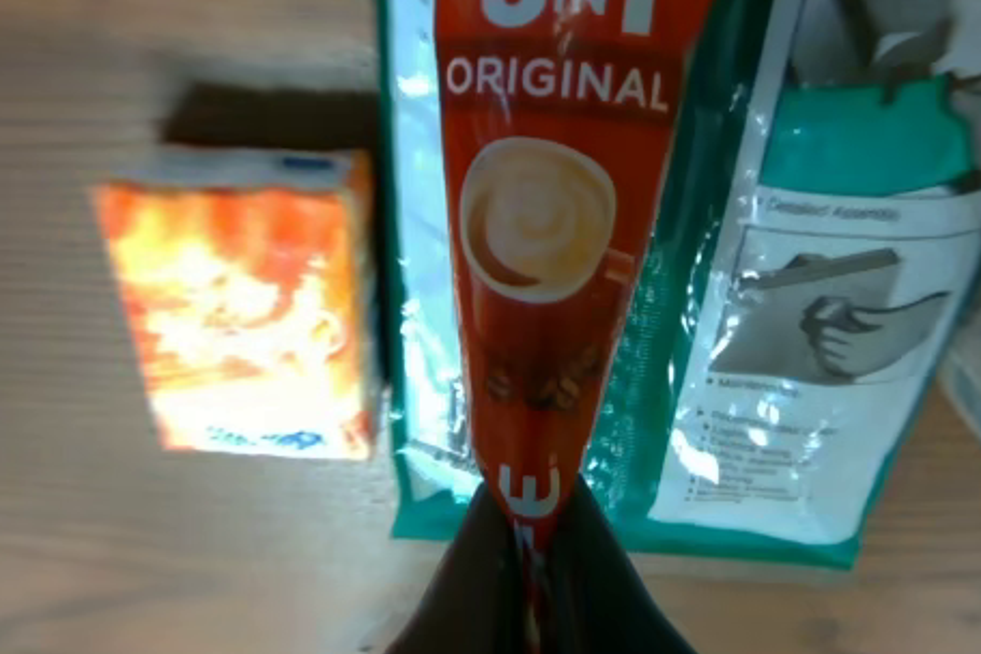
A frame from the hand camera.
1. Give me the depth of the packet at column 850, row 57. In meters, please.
Its depth is about 0.123m.
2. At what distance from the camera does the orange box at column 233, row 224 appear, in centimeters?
Roughly 13.8cm.
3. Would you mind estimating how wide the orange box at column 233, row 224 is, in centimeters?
It measures about 5.1cm.
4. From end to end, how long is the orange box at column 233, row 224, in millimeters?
72mm end to end.
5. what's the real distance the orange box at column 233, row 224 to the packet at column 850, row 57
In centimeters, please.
Around 12.0cm.
